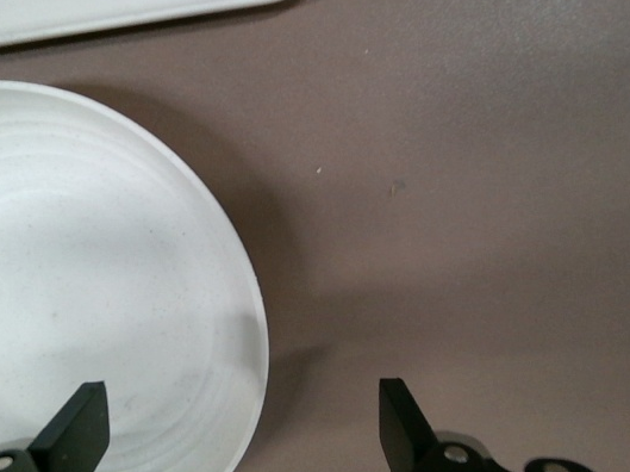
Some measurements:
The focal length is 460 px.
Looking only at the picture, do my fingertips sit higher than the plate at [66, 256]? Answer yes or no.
no
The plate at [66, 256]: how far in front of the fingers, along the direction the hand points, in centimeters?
4.0 centimeters
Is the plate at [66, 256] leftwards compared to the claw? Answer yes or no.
yes
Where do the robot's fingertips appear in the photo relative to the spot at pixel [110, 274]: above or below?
below
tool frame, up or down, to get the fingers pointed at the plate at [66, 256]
up
